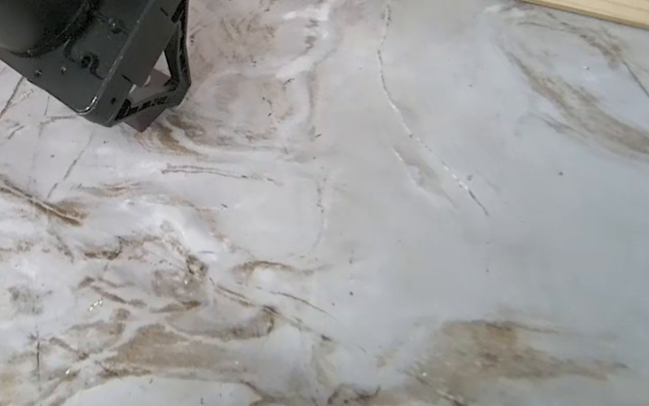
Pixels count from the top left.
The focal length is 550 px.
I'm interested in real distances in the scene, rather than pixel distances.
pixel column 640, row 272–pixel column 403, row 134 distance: 97 mm
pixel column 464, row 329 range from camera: 231 mm
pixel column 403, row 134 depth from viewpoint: 279 mm
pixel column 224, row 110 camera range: 280 mm
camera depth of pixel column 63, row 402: 197 mm
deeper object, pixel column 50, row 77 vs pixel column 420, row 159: pixel column 420, row 159
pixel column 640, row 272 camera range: 251 mm
